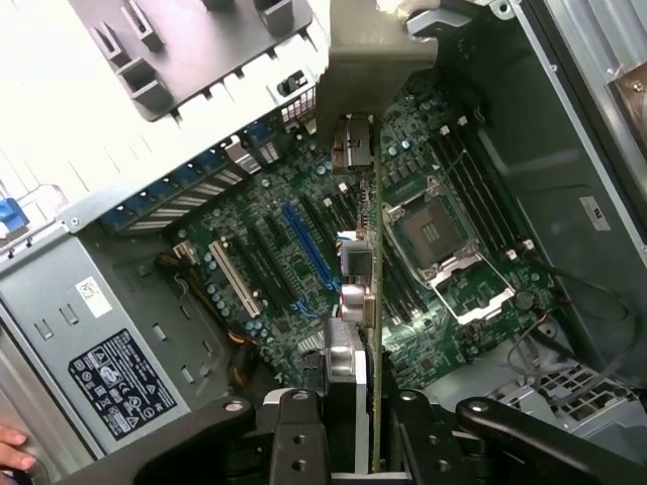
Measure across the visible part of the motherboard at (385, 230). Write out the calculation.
Actual size ≈ 32.3 cm
Edge pixels: (218, 317), (496, 173)
Size in the image = √((496 − 218)² + (317 − 173)²) = 313 px
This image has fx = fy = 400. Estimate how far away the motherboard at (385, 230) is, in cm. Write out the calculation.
Depth = focal length × actual size ÷ size in the image = 400 × 32.3 ÷ 313 = 41.3 cm
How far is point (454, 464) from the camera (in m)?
0.08
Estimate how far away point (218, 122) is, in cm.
25.4
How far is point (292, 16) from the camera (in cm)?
40.0
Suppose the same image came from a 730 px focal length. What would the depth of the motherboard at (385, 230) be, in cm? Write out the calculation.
Depth = focal length × actual size ÷ size in the image = 730 × 32.3 ÷ 313 = 75.3 cm
